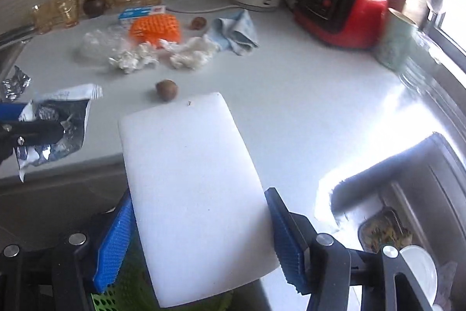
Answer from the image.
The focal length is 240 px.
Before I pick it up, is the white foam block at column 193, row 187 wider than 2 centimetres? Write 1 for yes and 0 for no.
1
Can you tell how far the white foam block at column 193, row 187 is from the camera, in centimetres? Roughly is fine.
The depth of the white foam block at column 193, row 187 is 11 centimetres.
